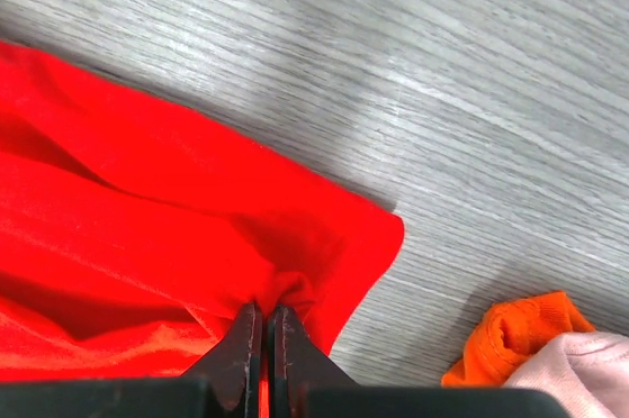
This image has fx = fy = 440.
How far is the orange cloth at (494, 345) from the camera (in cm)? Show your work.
True size ≈ 6.0 cm
Edge pixels: (441, 377), (572, 301)
Apparent size = √((572 − 441)² + (377 − 301)²) = 151 px
Distance = focal length × true size ÷ apparent size = 440 × 6.0 ÷ 151 = 17.5 cm
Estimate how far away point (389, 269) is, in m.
0.168
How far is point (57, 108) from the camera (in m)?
0.131
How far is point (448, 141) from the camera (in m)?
0.143
